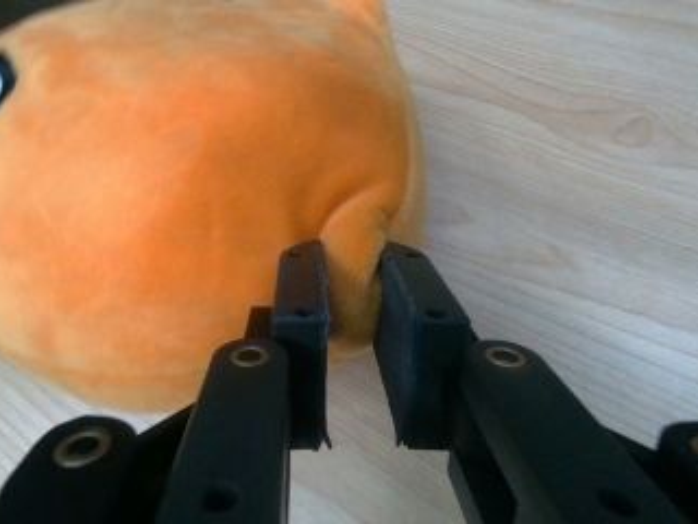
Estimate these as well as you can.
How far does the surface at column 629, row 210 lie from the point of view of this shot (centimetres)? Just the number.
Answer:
17.6
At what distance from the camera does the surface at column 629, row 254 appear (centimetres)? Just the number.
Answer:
17.1
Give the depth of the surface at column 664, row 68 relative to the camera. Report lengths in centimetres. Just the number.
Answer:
19.6
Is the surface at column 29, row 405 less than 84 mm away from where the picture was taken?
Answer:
No
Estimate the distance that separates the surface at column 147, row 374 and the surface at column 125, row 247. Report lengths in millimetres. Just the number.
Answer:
36
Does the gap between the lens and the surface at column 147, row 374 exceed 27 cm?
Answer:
No
